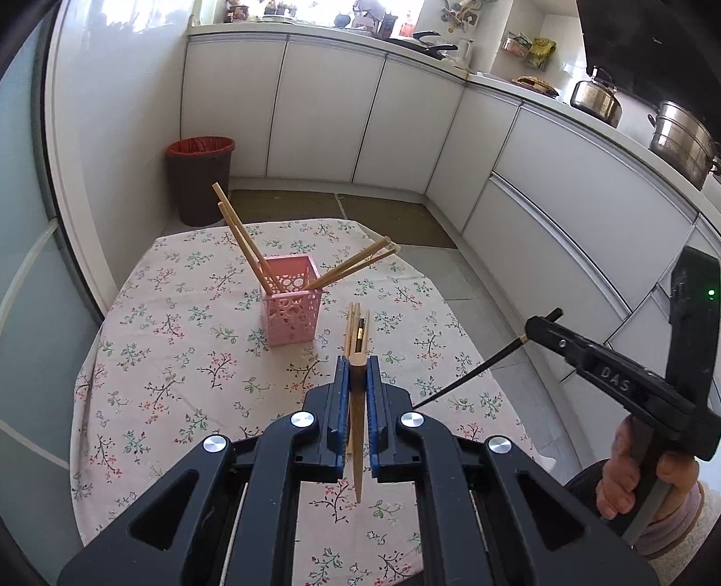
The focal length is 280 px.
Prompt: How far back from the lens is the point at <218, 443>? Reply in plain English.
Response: From where the picture was taken, the point at <218, 443> is about 6.4 cm away.

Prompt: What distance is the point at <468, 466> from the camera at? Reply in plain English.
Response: Relative to the camera, the point at <468, 466> sits at a depth of 6.4 cm.

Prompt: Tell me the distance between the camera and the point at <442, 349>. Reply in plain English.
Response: The z-distance from the camera to the point at <442, 349> is 44.0 cm.

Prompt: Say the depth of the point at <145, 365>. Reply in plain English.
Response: The estimated depth of the point at <145, 365> from the camera is 28.9 cm.

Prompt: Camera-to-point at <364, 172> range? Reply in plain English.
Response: The scene depth at the point at <364, 172> is 123.6 cm.

